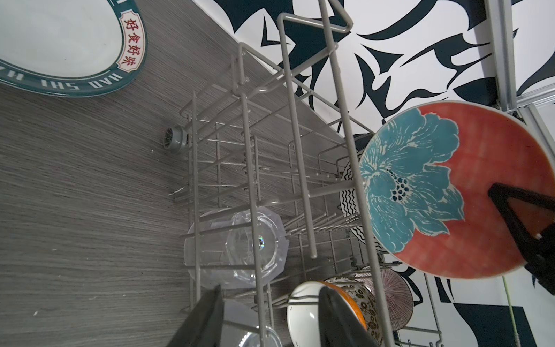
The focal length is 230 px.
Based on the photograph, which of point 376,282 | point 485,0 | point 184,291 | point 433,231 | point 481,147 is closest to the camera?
point 376,282

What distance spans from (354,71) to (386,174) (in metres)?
0.344

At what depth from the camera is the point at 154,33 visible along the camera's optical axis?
33.5 centimetres

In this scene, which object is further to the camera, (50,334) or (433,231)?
(433,231)

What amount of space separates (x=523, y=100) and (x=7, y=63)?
1050mm

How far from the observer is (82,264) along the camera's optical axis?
0.212m

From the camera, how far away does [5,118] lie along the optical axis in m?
0.197

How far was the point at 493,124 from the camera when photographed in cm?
28.6

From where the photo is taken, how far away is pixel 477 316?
0.621 m

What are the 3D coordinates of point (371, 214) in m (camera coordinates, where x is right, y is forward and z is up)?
(0.148, 0.379, -0.061)

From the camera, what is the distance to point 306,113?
2.123 feet

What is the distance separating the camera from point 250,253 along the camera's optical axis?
195mm

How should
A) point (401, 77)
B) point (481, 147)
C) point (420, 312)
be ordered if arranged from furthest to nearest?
point (420, 312) → point (401, 77) → point (481, 147)

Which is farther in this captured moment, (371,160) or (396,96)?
(396,96)

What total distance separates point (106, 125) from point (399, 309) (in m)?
0.546

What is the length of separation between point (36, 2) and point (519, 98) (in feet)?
3.405

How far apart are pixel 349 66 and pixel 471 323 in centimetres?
68.8

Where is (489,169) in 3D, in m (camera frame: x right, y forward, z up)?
(0.258, 0.298, 0.005)

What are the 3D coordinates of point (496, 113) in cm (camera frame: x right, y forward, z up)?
(25.2, 28.1, 6.5)

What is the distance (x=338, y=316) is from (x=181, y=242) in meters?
0.258

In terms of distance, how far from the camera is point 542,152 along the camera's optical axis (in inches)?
10.21

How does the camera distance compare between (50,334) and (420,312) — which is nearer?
(50,334)

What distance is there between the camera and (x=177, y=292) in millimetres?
271
